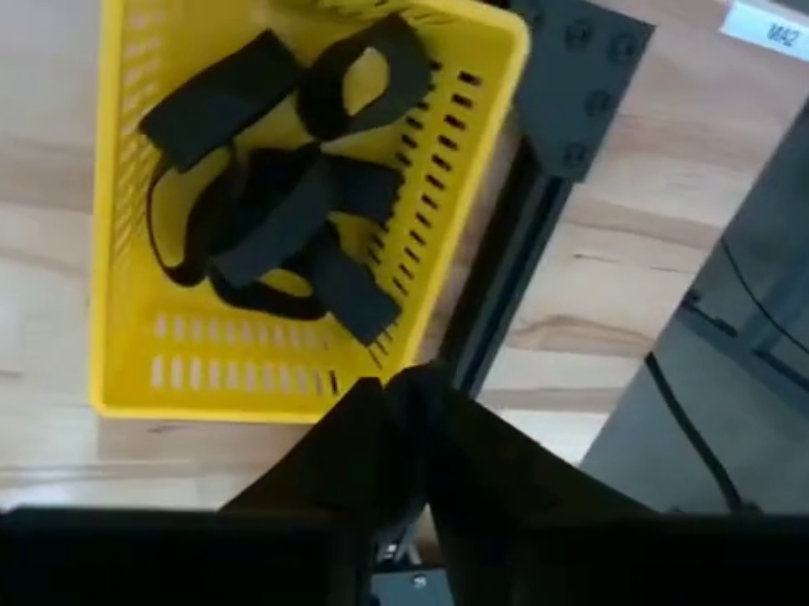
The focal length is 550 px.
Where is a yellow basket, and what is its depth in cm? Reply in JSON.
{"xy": [204, 361], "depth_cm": 22.0}
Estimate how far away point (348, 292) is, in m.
0.207
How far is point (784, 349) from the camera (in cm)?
142.8
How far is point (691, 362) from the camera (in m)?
1.653
